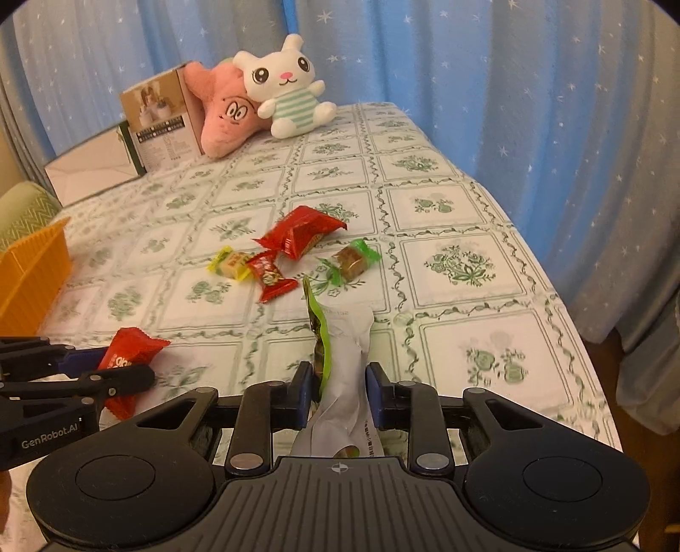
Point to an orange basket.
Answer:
(32,276)

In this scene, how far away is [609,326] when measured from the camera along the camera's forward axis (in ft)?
2.692

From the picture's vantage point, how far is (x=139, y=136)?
468 millimetres

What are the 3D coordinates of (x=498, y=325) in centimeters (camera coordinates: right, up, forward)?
(10.4, -2.0, 18.8)

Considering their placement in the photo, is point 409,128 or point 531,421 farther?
point 409,128

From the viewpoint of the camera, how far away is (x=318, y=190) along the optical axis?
1.091 feet

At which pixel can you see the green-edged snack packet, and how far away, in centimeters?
(342, 365), 13.1 centimeters

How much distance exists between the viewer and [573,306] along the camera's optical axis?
2.997 ft

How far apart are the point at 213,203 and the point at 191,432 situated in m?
0.340

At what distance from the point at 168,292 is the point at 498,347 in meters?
0.265

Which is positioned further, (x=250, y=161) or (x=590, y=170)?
(x=590, y=170)

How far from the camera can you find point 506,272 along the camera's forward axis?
0.218m

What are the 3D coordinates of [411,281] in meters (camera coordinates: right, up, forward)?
(0.052, 0.009, 0.226)

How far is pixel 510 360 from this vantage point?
169 millimetres

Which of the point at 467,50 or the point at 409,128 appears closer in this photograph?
the point at 409,128

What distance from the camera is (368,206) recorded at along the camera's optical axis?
301 mm

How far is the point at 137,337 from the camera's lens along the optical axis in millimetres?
184

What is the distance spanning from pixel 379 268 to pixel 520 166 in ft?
2.107

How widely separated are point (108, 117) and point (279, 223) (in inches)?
40.85
